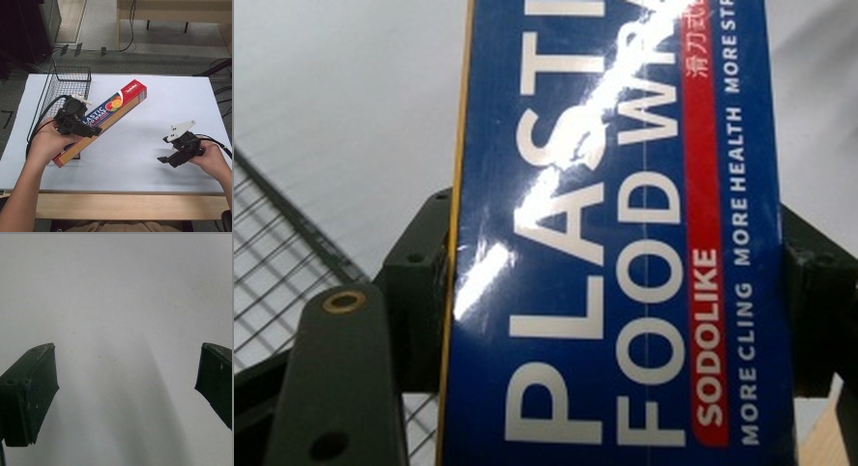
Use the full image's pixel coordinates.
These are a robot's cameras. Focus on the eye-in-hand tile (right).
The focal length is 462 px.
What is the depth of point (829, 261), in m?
0.073
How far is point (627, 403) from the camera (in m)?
0.071
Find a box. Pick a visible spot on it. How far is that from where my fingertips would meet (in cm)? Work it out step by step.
Where the fingertips would meet: pixel (591, 220), depth ≈ 11.2 cm
Box: pixel (610, 220), depth ≈ 7.9 cm
Ahead = object depth - fingertip depth = 7.9 - 11.2 = -3.3 cm
Right of the fingertips ≈ 0.0 cm
Down from the fingertips ≈ 0.0 cm
Straight-line distance = √(ahead² + right² + down²) = √((-3.3)² + 0.0² + 0.0²) = 3.3 cm
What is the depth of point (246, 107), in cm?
25.1
